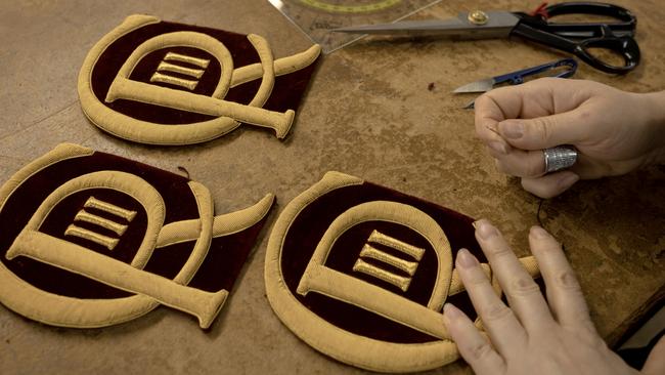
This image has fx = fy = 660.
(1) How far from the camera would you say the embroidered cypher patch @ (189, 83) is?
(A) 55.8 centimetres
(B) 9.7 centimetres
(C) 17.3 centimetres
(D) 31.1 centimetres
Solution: (A) 55.8 centimetres
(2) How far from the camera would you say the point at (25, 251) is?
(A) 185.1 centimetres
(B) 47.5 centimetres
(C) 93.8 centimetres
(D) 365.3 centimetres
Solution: (B) 47.5 centimetres
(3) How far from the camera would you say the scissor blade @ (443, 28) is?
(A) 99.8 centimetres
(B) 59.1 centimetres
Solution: (B) 59.1 centimetres
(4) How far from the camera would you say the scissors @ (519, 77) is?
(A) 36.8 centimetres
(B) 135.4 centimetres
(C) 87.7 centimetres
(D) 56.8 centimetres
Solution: (D) 56.8 centimetres
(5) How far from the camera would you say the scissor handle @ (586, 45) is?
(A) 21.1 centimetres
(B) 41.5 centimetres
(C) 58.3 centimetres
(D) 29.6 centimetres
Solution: (C) 58.3 centimetres
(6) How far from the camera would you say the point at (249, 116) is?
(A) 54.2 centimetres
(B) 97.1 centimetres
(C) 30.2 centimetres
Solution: (A) 54.2 centimetres
